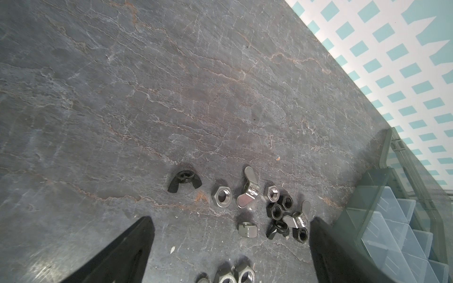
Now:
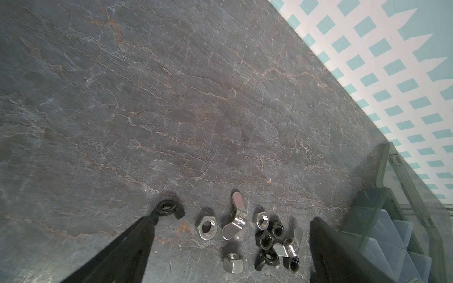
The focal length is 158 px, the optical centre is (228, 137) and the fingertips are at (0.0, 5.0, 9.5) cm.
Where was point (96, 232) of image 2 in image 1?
[123, 196]
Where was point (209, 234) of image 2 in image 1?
[225, 202]
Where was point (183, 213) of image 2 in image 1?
[200, 183]
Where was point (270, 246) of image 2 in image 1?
[280, 217]
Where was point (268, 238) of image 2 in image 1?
[278, 209]
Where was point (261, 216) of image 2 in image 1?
[271, 190]
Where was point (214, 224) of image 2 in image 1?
[229, 193]
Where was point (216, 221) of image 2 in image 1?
[230, 191]
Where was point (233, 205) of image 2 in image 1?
[245, 178]
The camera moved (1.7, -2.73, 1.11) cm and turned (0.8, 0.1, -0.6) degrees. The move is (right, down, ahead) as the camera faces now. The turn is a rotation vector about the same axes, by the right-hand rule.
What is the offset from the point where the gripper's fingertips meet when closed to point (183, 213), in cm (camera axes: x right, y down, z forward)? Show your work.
Match in image 1: (200, 183)
Lens distortion: small
Corrected for the turn = (200, 183) rotated by (-0.8, -0.1, 0.6) degrees = (199, 185)
Parallax in y = 185 − 213 = -28 px
Pixels from centre = 185 − 137 = 48 px
Depth = (focal length × move down − pixels from centre × move ahead) ÷ parallax = (158 × (-2.73) − 48 × 1.11) ÷ (-28) = (-431.34 − 53.28) ÷ (-28) = -484.62 ÷ (-28) = 17.3 cm
Right of the camera ≈ -4.9 cm
Down from the camera ≈ 7.8 cm
Offset = (right, down, depth) − fingertips = (-4.9, 7.8, 17.3) − (0.0, 5.0, 9.5) = (-4.9, 2.8, 7.8) cm
Would closing now pinch that exact spot? no
